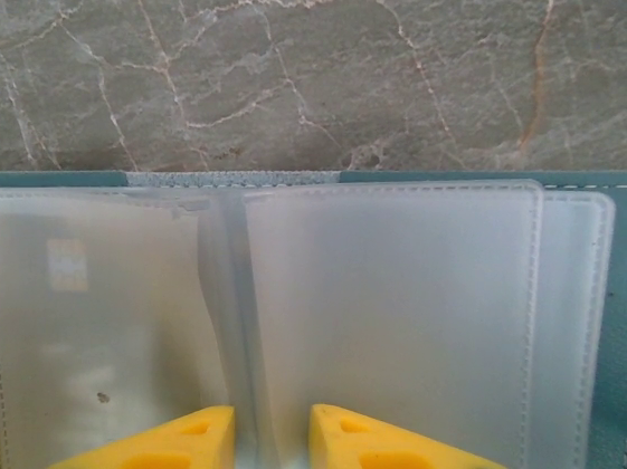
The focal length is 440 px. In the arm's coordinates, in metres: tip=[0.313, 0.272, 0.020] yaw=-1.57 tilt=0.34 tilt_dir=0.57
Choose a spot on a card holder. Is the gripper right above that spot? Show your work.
Card holder: at (610, 388)
Spot straight below the gripper: (275, 424)
Gap right in the image ≈ 0.063 m
Gap up in the image ≈ 0.014 m
Image right, in the arm's axes = (cos(yaw), sin(yaw)) = (cos(-1.57), sin(-1.57)) = (0.001, -1.000)
Image up, in the arm's axes = (-sin(yaw), cos(yaw)) = (1.000, 0.001)
Move = gap right * image right + gap up * image up = 0.063 * (0.001, -1.000) + 0.014 * (1.000, 0.001) = (0.014, -0.063) m
New position = tip + move = (0.313, 0.272) + (0.014, -0.063) = (0.327, 0.209) m
Distance to move = sqrt(0.014^2 + (-0.063)^2) = 0.065 m
Lined up (within 0.02 m)? 0.065 >= 0.02, so no
